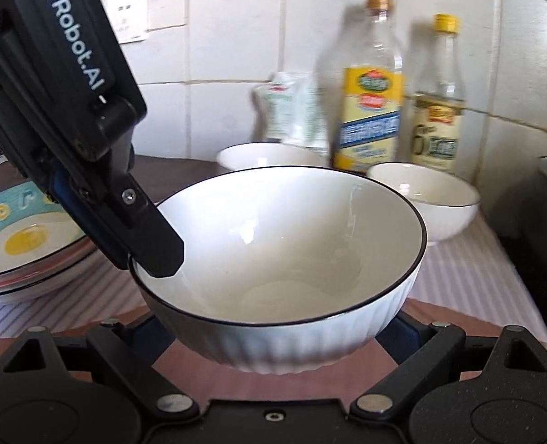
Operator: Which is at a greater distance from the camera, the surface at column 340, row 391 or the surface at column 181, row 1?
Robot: Looks like the surface at column 181, row 1.
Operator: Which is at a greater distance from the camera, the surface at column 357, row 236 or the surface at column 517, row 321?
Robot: Looks like the surface at column 517, row 321.
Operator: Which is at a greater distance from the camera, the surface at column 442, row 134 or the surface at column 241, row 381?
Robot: Looks like the surface at column 442, row 134.
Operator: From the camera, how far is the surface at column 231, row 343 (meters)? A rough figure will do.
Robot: The camera is 0.08 m from the surface at column 231, row 343.
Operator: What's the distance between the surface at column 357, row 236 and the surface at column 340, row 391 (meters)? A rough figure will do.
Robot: About 0.09 m.
